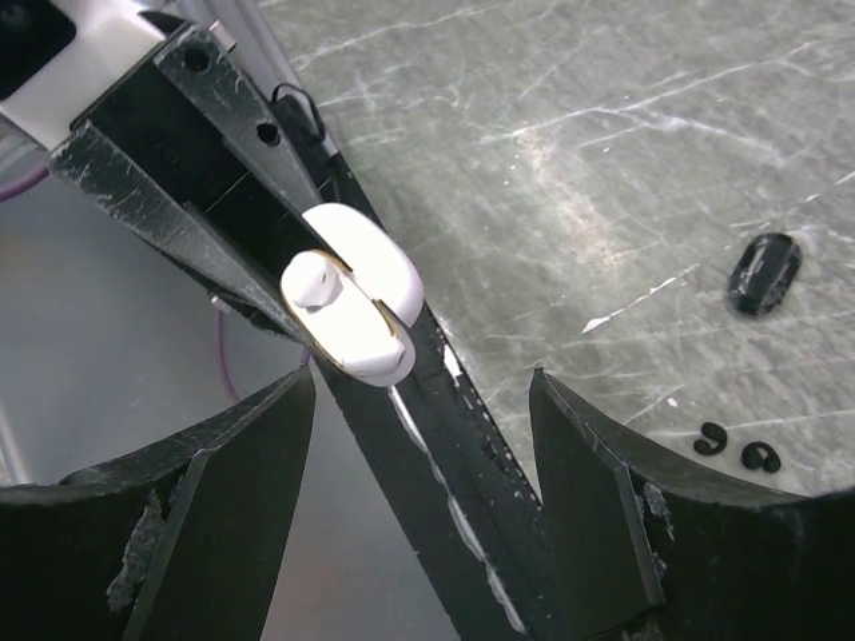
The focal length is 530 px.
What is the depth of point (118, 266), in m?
0.571
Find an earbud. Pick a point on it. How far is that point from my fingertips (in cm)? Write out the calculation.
Where the fingertips would meet: pixel (418, 382), depth ≈ 14.9 cm
Earbud: pixel (310, 279), depth ≈ 16.5 cm
Ahead = object depth - fingertip depth = 16.5 - 14.9 = 1.6 cm
Right of the fingertips ≈ -3.4 cm
Down from the fingertips ≈ -3.0 cm
Distance = sqrt(ahead^2 + right^2 + down^2) = sqrt(1.6^2 + (-3.4)^2 + (-3.0)^2) = 4.8 cm
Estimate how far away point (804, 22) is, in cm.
42.7
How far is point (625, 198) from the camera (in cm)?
44.7
